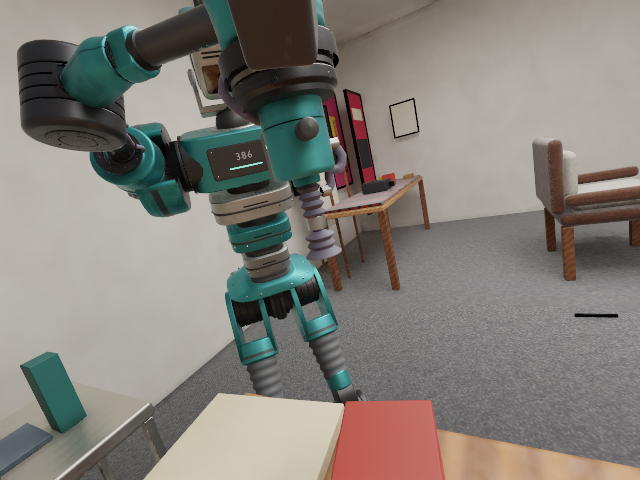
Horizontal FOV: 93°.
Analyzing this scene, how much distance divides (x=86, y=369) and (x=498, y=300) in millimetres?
2411

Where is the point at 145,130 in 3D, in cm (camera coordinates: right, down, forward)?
(-32.4, -20.4, 56.7)

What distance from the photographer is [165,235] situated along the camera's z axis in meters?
1.939

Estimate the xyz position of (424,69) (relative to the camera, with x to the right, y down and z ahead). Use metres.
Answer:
(1.334, -2.177, 3.893)

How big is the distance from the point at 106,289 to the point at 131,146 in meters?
1.460

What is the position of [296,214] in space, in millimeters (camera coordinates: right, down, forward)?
(-254, -276, 3298)

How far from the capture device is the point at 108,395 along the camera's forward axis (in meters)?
0.826

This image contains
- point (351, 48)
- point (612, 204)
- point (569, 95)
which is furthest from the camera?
point (351, 48)

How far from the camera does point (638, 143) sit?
3.236 meters

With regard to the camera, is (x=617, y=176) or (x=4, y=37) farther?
(x=617, y=176)

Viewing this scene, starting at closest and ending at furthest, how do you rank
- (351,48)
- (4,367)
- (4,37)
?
(4,367)
(4,37)
(351,48)

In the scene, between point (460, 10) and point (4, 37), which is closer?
point (4, 37)

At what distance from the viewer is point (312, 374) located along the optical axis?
68.16 inches

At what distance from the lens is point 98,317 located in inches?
61.80

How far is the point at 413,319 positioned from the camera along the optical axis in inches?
80.54

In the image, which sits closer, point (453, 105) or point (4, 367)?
point (4, 367)

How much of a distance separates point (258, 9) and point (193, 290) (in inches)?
86.75

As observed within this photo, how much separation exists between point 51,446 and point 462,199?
173.80 inches

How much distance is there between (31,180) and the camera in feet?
4.561

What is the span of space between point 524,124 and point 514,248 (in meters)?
1.762

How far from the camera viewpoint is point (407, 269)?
292.8 cm

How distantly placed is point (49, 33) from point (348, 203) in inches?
84.96

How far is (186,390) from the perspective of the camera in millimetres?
1860
